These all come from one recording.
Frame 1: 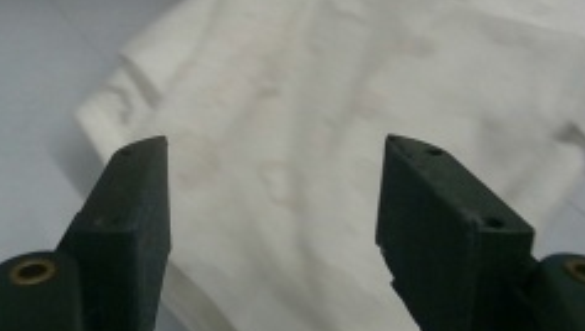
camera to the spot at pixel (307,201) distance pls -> 0.182 m
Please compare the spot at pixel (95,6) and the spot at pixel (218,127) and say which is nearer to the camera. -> the spot at pixel (218,127)
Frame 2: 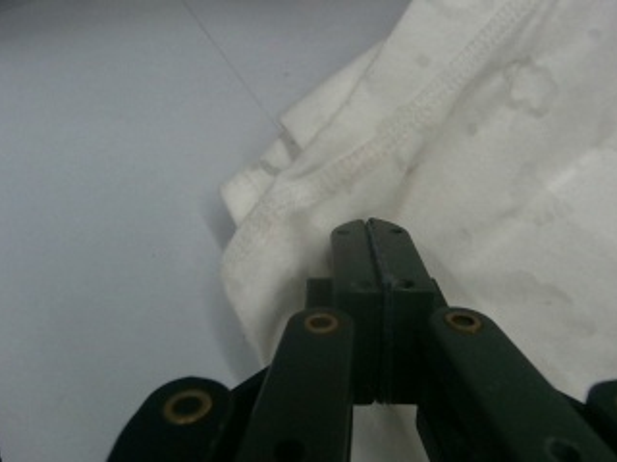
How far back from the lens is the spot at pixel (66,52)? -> 0.175 m
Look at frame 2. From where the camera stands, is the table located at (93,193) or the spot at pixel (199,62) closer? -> the table located at (93,193)
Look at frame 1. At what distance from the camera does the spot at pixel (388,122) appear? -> 0.197 m
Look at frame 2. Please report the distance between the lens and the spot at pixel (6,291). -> 0.131 m
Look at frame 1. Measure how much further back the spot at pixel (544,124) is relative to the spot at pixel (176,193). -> 0.032 m
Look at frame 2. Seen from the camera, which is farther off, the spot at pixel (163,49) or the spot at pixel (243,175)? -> the spot at pixel (163,49)
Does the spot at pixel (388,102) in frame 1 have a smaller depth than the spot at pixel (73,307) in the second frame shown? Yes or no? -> no
